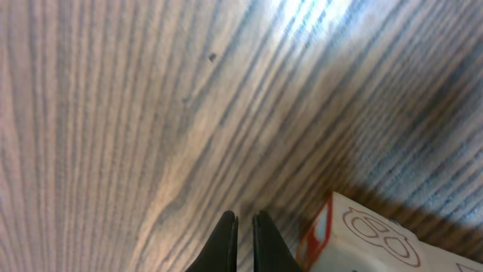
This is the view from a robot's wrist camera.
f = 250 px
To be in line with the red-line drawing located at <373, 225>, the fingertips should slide 0.040 m to the right.
